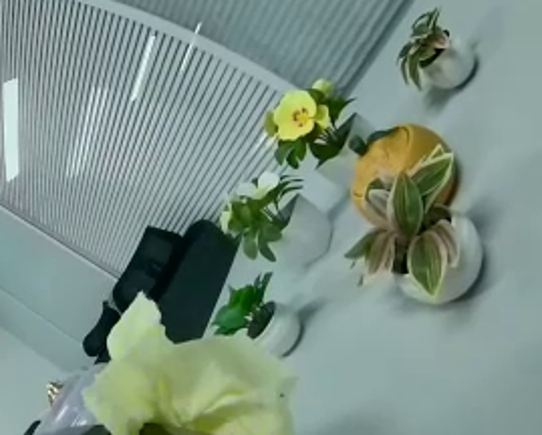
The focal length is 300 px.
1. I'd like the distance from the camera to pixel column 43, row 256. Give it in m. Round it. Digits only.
1.38
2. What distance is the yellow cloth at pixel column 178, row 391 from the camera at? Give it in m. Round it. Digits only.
0.10
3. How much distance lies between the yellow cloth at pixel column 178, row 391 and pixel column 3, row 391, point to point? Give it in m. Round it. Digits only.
3.66
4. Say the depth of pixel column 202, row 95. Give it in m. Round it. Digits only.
0.84
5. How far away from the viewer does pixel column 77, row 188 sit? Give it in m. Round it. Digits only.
1.07
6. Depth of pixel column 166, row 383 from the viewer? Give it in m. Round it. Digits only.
0.10
